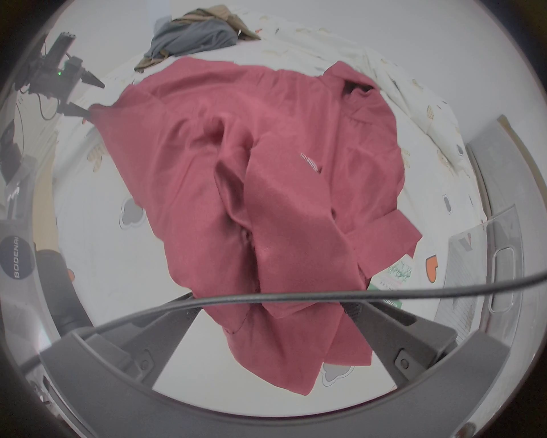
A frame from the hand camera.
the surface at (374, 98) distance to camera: 19 centimeters
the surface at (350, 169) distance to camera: 16 centimeters
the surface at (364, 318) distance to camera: 6 centimeters
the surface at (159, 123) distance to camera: 14 centimeters
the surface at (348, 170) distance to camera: 16 centimeters
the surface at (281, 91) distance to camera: 22 centimeters
